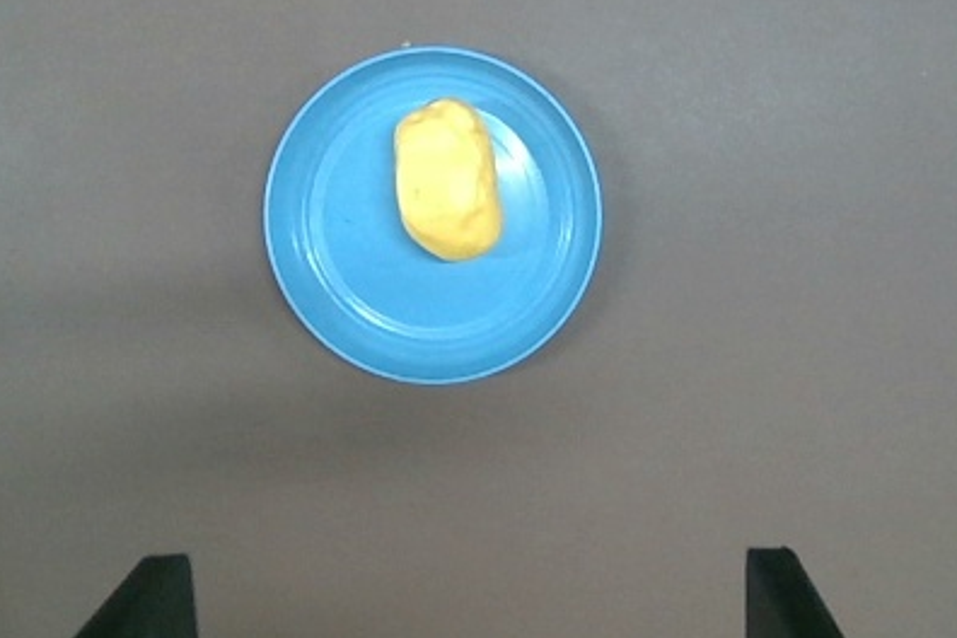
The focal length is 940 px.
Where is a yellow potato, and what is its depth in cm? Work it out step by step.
Pixel: (448, 192)
Edges: (435, 103), (457, 258)
Size in pixels = sqrt((457 - 435)**2 + (258 - 103)**2) = 157 px
Physical size ~ 8.8 cm
Distance = focal length * physical size / size in pixels = 940 * 8.8 / 157 = 52.7 cm
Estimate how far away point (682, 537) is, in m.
0.582
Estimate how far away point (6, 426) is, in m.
0.576
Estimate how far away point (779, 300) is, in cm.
57.3
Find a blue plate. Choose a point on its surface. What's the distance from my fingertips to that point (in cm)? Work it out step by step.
Where the fingertips would meet: pixel (471, 566), depth ~ 16.4 cm
Blue plate: pixel (412, 317), depth ~ 56.5 cm
Ahead = object depth - fingertip depth = 56.5 - 16.4 = 40.1 cm
Right of the fingertips ~ -6.2 cm
Down from the fingertips ~ -0.5 cm
Straight-line distance = sqrt(ahead**2 + right**2 + down**2) = sqrt(40.1**2 + (-6.2)**2 + (-0.5)**2) = 40.6 cm
